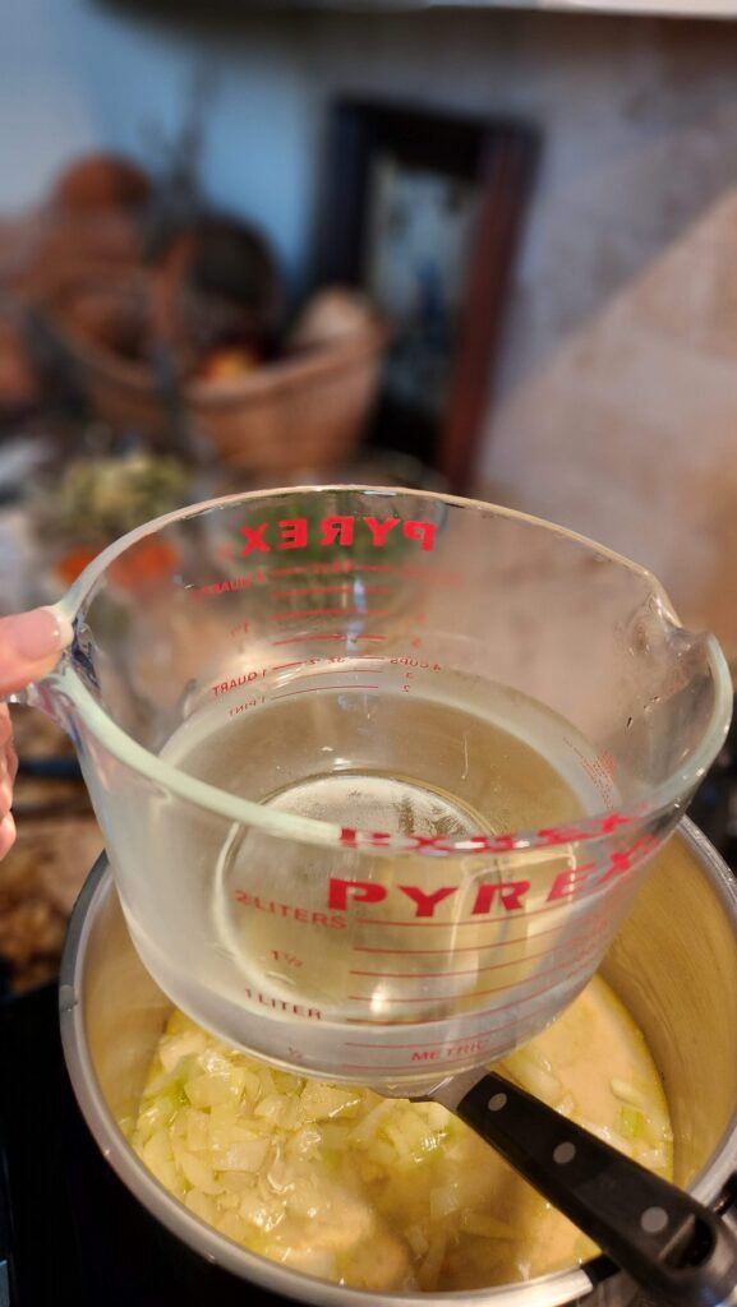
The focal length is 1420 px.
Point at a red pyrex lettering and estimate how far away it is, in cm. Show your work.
Position in the image: (501, 888)
Edges: (327, 905), (654, 850)
Size in pixels = √((654 - 327)² + (905 - 850)²) = 332 px
Real size ≈ 7.9 cm
Distance from the camera = focal length · real size / size in pixels = 1420 · 7.9 / 332 = 33.8 cm
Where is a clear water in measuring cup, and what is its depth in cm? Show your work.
Position in the image: (374, 790)
Edges: (190, 1001), (535, 703)
Size in pixels = √((535 - 190)² + (1001 - 703)²) = 456 px
Real size ≈ 13.1 cm
Distance from the camera = focal length · real size / size in pixels = 1420 · 13.1 / 456 = 40.8 cm
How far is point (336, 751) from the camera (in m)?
0.434
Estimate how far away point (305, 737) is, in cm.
43.5
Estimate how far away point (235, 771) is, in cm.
41.3
